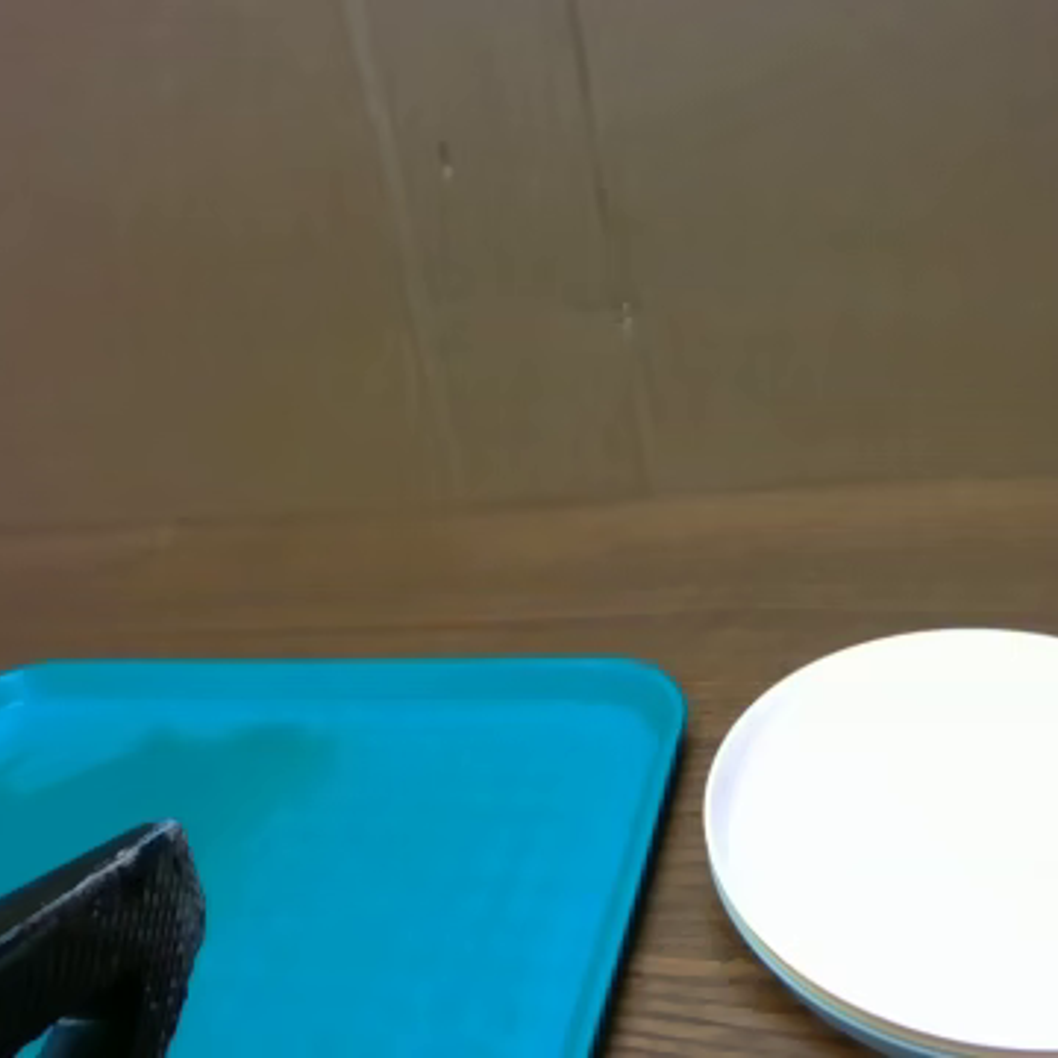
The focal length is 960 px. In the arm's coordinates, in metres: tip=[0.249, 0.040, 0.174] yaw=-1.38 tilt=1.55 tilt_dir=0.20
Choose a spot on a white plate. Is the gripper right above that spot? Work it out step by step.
White plate: at (941, 774)
Where the gripper would land: below the image
Error right in the image ≈ 0.081 m
Error up in the image ≈ 0.208 m
Image right, in the arm's axes = (cos(yaw), sin(yaw)) = (cos(-1.38), sin(-1.38)) = (0.190, -0.982)
Image up, in the arm's axes = (-sin(yaw), cos(yaw)) = (0.982, 0.190)
Move = error right × image right + error up × image up = 0.081 × (0.190, -0.982) + 0.208 × (0.982, 0.190) = (0.220, -0.040) m
Goal = tip + move = (0.249, 0.040) + (0.220, -0.040) = (0.469, 0.000) m
Distance to move = √(0.220² + (-0.040)²) = 0.224 m
Lined up (within 0.02 m)? 0.224 ≥ 0.02, so no
